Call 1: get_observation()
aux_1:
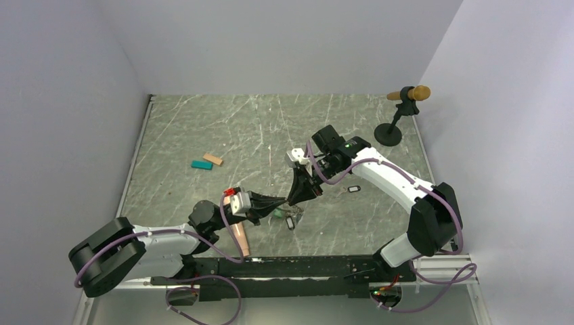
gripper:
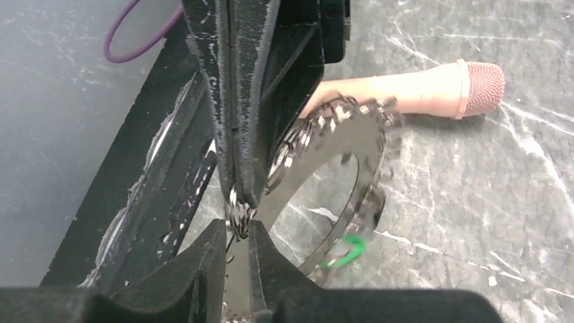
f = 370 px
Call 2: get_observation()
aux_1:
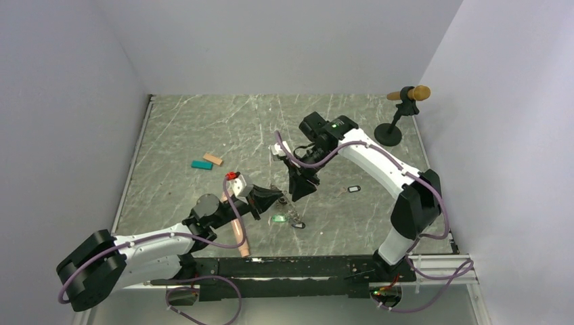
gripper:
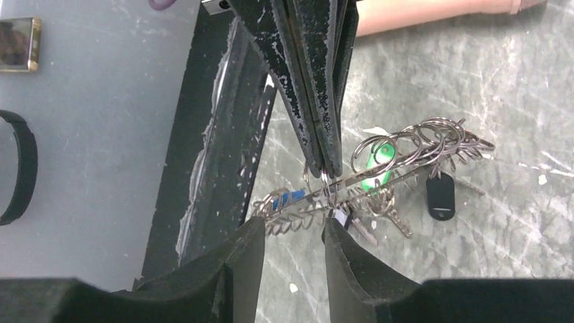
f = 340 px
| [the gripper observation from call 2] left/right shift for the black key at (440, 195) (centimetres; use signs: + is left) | -12.1 |
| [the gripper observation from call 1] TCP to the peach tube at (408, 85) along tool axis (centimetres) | 18.3 |
